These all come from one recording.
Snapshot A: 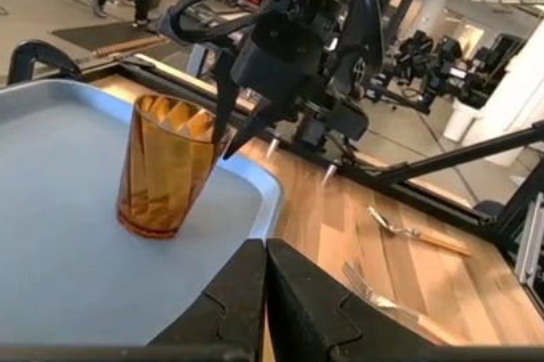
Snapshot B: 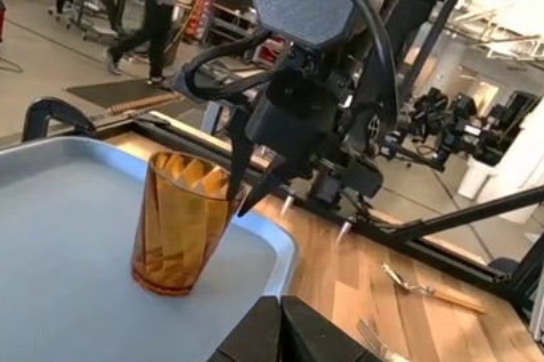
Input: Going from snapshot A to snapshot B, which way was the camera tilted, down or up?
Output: Up
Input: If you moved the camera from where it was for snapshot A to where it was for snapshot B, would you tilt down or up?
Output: Up
